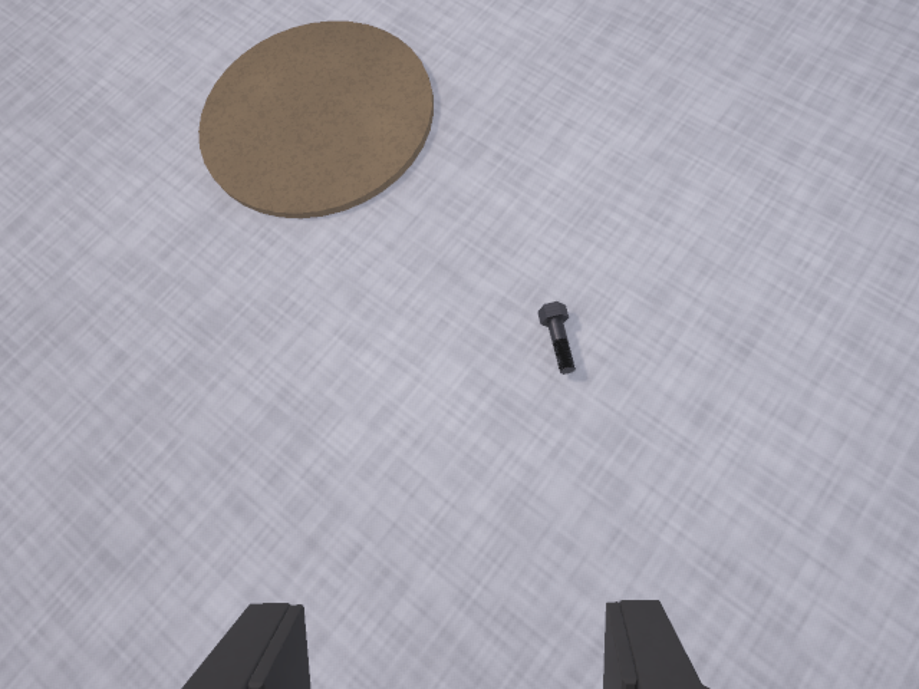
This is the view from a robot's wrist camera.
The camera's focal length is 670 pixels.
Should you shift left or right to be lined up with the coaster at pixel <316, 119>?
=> Left.
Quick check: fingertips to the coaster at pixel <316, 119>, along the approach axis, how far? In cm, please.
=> 21.0 cm.
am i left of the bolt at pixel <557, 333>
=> Yes.
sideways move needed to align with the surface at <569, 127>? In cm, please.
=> Right 3.2 cm.
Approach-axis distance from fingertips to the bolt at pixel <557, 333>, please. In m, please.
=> 0.139 m.
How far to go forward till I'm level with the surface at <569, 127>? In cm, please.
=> 20.0 cm.
